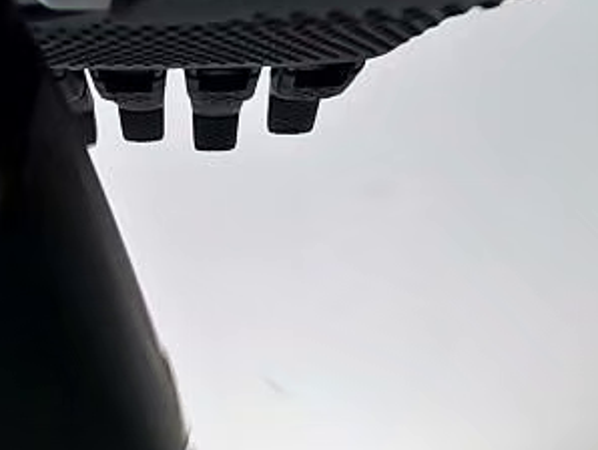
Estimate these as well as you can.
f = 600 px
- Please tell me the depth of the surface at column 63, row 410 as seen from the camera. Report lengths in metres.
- 0.068 metres.
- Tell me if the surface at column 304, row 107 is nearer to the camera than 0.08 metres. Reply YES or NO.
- NO.
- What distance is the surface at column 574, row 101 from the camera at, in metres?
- 0.648 metres.
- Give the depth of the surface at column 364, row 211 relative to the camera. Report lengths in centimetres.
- 69.4 centimetres.
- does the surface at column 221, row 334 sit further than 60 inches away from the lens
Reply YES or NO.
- NO.
